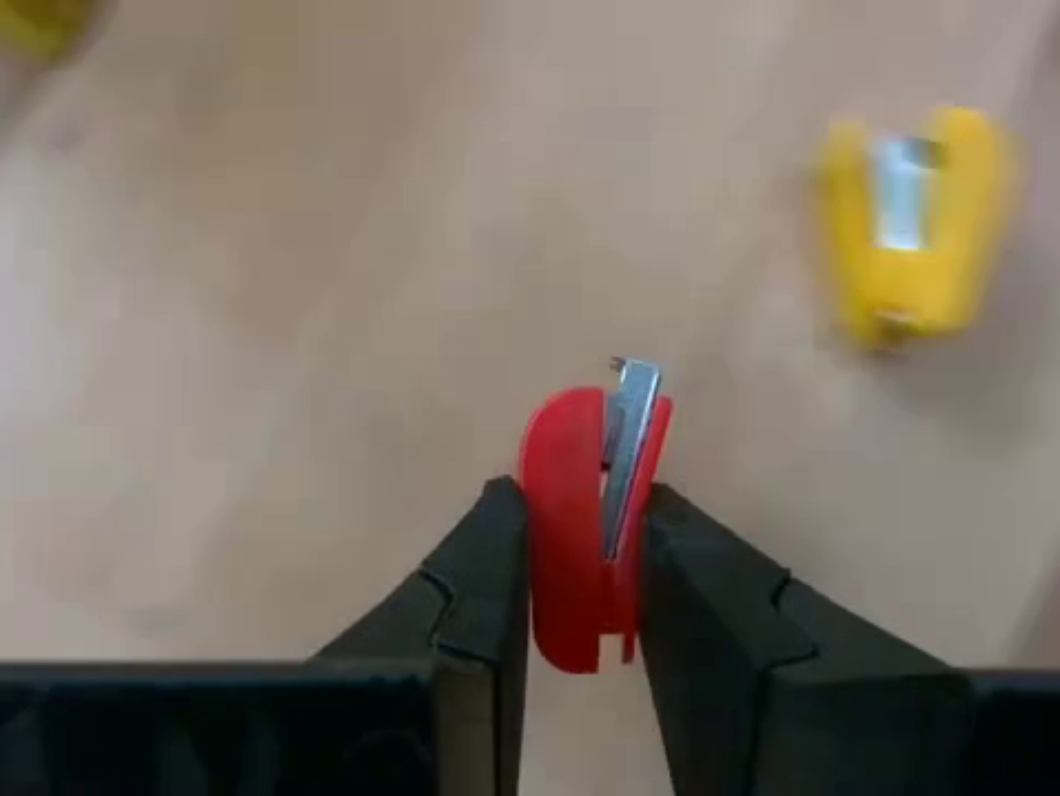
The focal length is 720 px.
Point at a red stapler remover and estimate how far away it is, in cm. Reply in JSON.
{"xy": [582, 522], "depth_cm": 9.8}
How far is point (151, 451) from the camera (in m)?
0.141
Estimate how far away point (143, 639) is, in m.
0.136
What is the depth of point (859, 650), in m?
0.060
